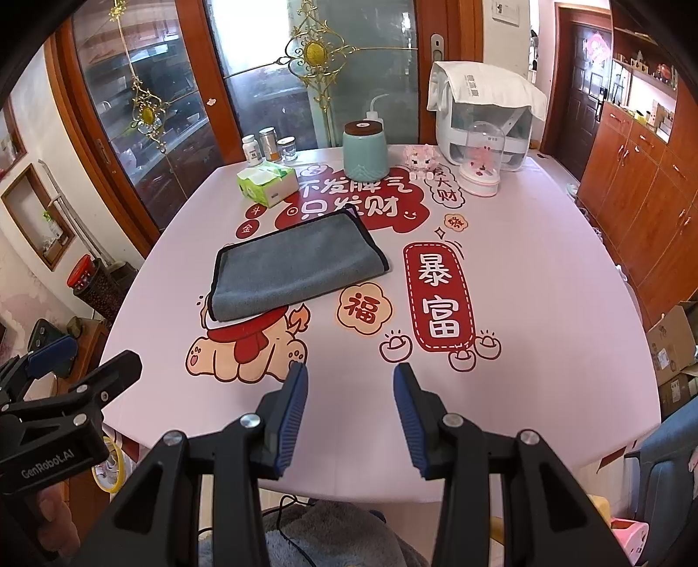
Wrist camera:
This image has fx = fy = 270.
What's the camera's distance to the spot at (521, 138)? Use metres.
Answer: ~0.514 m
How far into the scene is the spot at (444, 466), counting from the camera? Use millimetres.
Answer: ~66 mm
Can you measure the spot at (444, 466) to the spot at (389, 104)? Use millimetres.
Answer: ~902 mm
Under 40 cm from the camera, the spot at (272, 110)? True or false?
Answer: false
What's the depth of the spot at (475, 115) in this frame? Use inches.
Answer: ~19.8 in
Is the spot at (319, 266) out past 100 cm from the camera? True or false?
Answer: false
